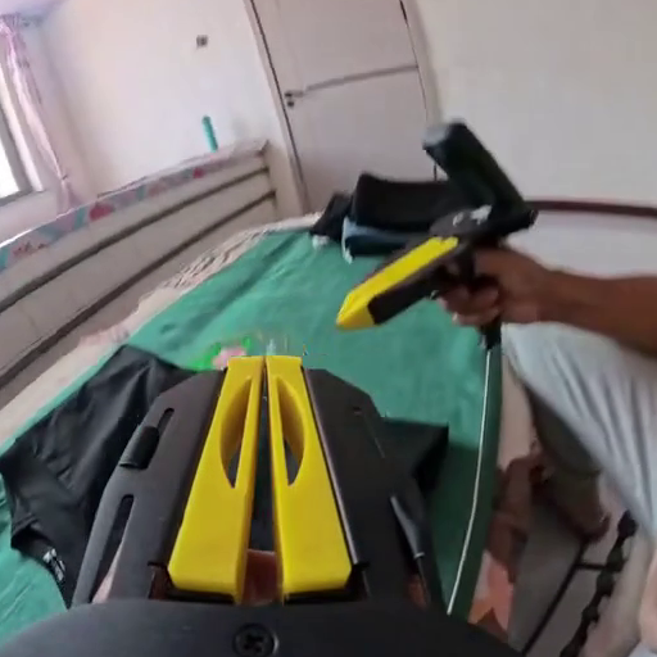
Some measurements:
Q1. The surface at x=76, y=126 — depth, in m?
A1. 3.477m.

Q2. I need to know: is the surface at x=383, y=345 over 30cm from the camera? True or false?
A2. True.

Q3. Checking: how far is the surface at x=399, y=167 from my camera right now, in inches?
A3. 117.5in.

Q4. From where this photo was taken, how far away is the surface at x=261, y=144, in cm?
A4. 314.4cm.

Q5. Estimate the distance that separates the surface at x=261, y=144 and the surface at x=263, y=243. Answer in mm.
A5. 2202mm.

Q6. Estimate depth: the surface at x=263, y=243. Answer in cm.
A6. 146.5cm.

